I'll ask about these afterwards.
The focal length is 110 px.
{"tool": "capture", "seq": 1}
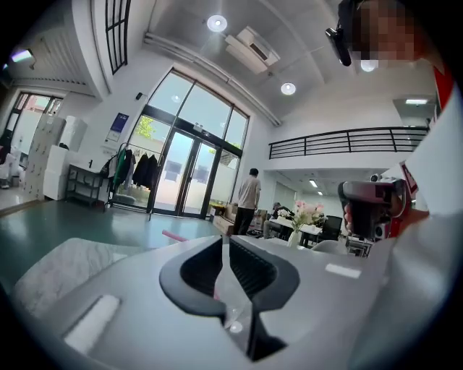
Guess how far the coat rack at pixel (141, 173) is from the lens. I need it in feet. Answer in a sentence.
I'd estimate 6.3 feet.
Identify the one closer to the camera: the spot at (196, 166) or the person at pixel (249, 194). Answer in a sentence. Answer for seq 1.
The person at pixel (249, 194) is nearer.
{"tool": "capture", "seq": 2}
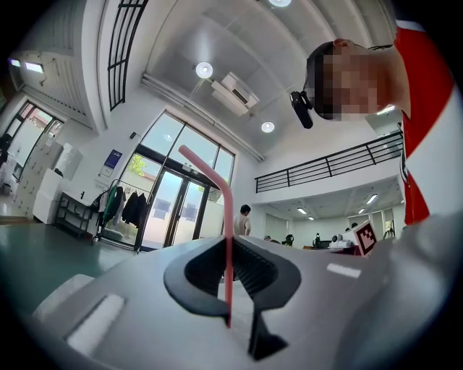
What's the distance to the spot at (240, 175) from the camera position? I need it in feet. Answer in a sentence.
The spot at (240, 175) sits about 15.5 feet away.
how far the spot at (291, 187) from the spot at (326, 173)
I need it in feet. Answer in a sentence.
The distance is about 4.4 feet.
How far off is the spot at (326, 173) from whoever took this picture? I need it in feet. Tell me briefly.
Roughly 9.8 feet.
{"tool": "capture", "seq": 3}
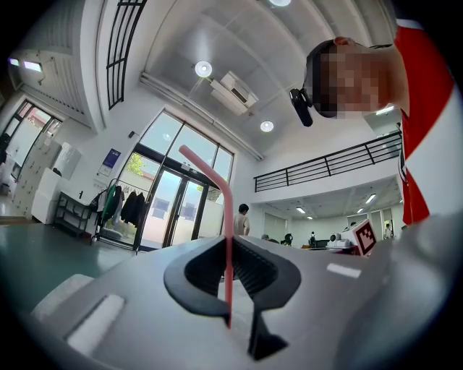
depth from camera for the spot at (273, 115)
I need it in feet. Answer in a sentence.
It's about 14.5 feet away.
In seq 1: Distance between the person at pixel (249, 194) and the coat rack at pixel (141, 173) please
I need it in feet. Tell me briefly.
Just about 8.0 feet.
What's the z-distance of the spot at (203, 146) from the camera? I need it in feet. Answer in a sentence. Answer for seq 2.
That's 13.6 feet.
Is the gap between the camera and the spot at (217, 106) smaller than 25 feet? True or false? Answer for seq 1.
true
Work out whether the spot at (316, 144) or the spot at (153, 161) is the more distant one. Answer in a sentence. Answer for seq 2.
The spot at (316, 144) lies farther out.
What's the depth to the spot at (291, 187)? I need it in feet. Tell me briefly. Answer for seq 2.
Somewhere near 12.2 feet.
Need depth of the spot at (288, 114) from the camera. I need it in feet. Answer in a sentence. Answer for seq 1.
That's 14.0 feet.
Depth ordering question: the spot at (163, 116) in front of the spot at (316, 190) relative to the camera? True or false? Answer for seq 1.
true
